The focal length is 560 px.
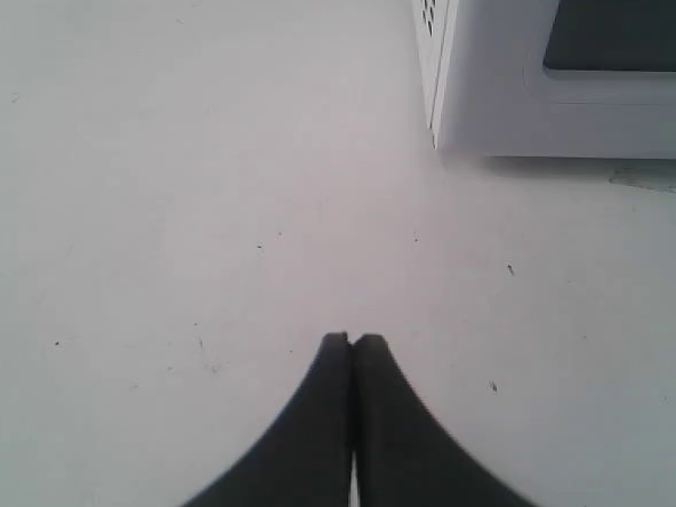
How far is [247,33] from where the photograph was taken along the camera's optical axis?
0.523m

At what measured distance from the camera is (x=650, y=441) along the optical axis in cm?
24.3

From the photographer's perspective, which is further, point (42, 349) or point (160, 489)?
point (42, 349)

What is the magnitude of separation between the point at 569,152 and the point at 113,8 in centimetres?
46.4

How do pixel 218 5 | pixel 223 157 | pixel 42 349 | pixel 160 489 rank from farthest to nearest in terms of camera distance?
pixel 218 5 > pixel 223 157 > pixel 42 349 > pixel 160 489

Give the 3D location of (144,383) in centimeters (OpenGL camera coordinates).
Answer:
(-8.8, -5.9, -26.2)

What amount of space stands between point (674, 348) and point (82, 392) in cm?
27.9

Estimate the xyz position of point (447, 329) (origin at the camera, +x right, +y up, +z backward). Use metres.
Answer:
(0.055, -0.038, -0.284)

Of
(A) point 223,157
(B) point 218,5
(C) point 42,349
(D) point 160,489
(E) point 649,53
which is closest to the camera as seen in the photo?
(D) point 160,489

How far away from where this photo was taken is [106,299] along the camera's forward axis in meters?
0.297

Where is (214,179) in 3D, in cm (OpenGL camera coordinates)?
(-8.1, 4.8, -36.9)

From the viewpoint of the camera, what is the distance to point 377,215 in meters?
0.345

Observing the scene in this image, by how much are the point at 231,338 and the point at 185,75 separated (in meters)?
0.277

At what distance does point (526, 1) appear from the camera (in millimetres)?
281

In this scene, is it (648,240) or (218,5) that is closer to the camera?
(648,240)

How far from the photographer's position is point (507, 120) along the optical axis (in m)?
0.336

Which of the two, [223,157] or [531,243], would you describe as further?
[223,157]

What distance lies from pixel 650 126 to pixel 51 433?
0.357 m

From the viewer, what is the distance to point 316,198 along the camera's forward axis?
35.6 centimetres

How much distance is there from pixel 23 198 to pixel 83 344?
13.3 cm

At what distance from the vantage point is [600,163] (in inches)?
15.16

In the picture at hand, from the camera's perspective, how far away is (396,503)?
0.064 m

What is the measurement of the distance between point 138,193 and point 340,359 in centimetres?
29.1
